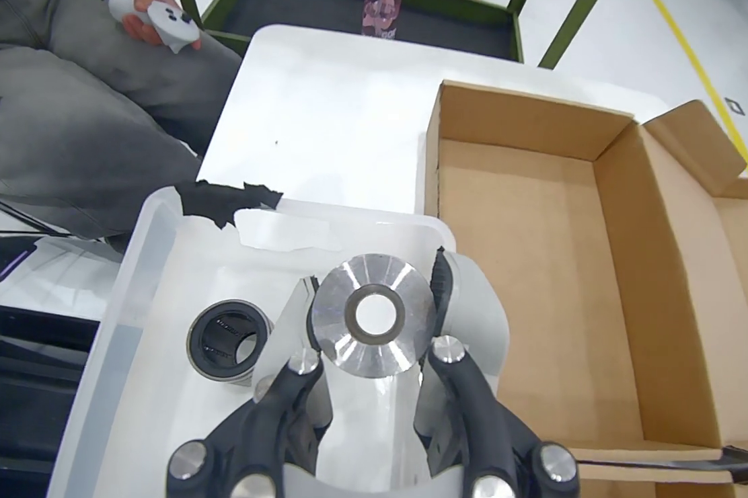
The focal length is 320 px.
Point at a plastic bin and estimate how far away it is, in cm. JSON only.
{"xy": [136, 238], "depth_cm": 18.6}
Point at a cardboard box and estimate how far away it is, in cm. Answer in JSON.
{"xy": [539, 287], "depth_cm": 30.4}
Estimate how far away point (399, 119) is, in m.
0.366
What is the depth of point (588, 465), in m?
0.191
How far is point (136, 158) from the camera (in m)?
0.401
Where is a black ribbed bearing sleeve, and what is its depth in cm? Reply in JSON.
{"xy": [229, 339], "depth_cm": 23.8}
